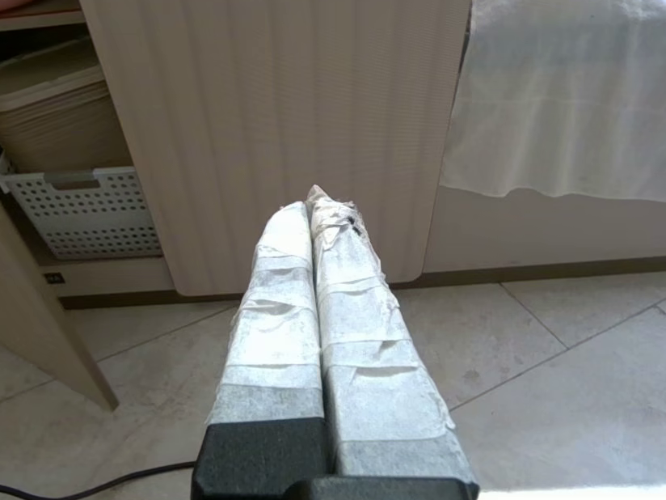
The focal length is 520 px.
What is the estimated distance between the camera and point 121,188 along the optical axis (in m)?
0.76

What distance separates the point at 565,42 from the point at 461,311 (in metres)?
0.43

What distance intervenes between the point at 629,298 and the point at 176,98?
2.556ft

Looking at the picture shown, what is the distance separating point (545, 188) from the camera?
0.76 m

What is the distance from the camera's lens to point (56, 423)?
0.74m

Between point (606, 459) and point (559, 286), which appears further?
point (559, 286)

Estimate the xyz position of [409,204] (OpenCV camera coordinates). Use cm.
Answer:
(10.6, -6.5, 75.3)

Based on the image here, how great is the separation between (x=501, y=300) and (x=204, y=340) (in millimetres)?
499

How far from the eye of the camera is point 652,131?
713mm

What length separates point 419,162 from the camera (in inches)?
27.55

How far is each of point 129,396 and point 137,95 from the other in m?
0.46

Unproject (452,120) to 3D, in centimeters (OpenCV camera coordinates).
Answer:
(14.6, -16.1, 66.4)

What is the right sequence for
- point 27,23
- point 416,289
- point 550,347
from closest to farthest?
point 27,23, point 550,347, point 416,289

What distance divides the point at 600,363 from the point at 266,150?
0.59 metres

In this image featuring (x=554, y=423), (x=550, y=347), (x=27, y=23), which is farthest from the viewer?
(x=550, y=347)

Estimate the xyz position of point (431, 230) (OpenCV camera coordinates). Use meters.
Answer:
(0.146, -0.029, 0.810)

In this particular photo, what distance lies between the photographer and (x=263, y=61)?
57.6cm

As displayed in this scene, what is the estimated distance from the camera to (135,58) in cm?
55.0

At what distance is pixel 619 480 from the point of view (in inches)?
27.95

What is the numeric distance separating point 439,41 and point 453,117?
0.11 m

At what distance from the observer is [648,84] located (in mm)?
664

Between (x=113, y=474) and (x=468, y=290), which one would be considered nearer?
(x=113, y=474)

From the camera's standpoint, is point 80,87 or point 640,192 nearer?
point 80,87
